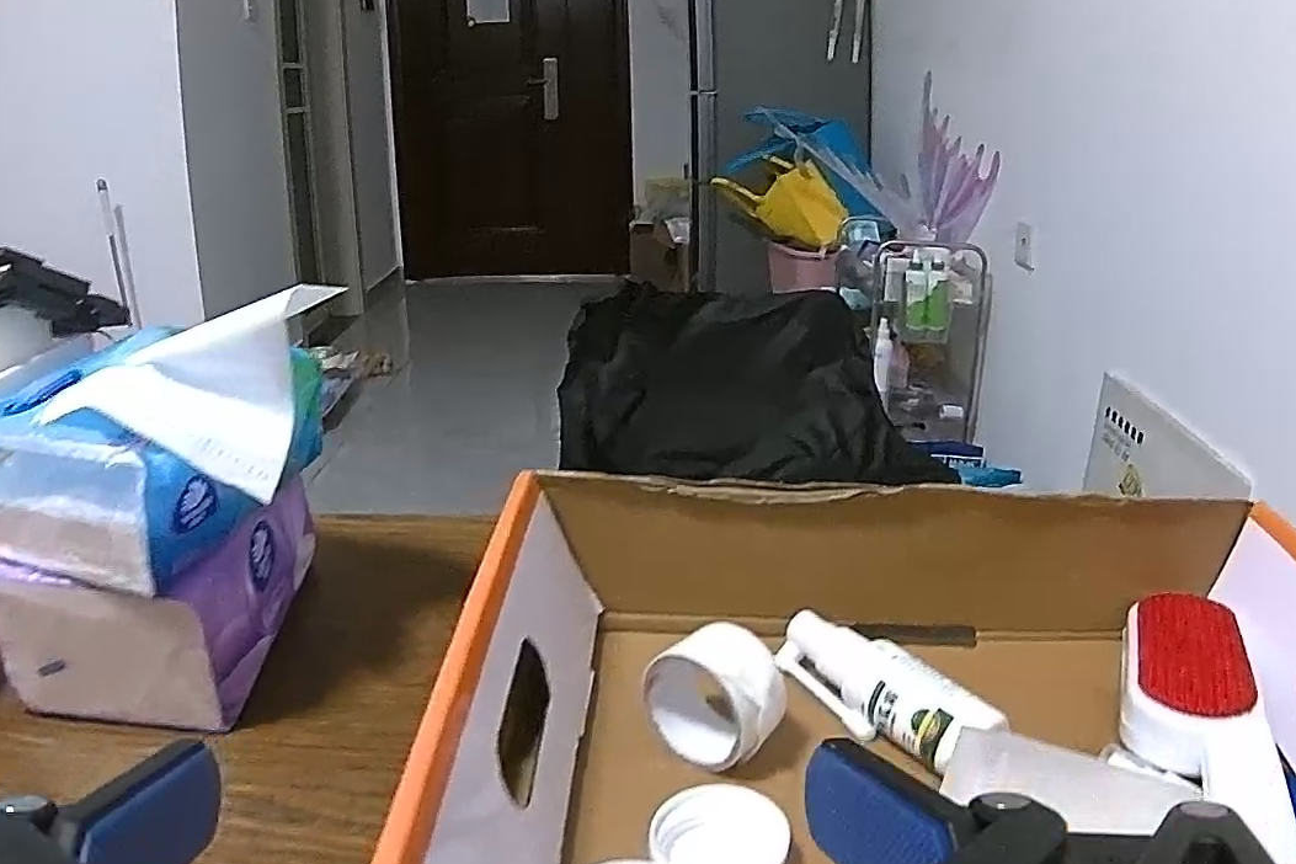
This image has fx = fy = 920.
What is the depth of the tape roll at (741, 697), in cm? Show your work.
True size ~ 4.3 cm
Edges: (681, 642), (754, 753)
Size in the image = sqrt((754 - 681)**2 + (753 - 642)**2) = 133 px
Depth = focal length * true size / size in the image = 920 * 4.3 / 133 = 29.7 cm
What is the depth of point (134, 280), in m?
2.482
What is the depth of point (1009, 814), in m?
0.091
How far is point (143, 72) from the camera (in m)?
2.218
